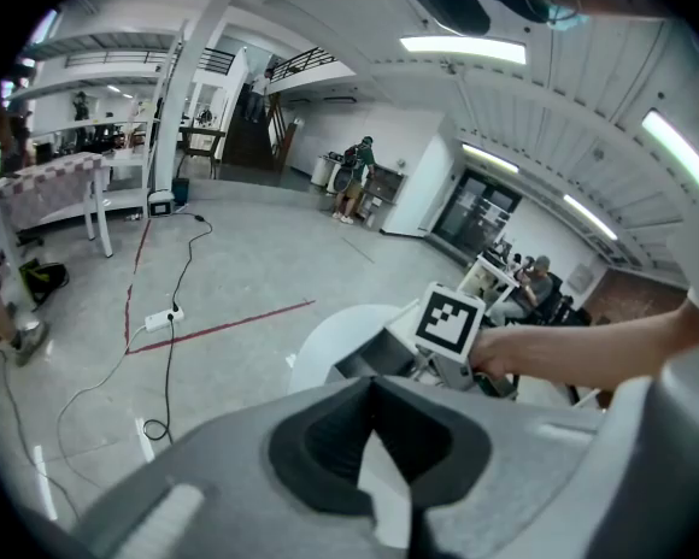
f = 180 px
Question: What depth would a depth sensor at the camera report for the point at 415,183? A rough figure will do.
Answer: 3.4 m.

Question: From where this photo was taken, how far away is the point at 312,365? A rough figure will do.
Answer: 0.3 m.

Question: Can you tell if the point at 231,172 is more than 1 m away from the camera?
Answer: Yep.

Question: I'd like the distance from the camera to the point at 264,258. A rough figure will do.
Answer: 1.6 m.

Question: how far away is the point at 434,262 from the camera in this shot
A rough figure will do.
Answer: 3.7 m.

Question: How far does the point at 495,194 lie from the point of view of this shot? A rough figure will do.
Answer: 3.9 m.

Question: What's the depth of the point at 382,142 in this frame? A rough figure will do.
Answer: 3.4 m.

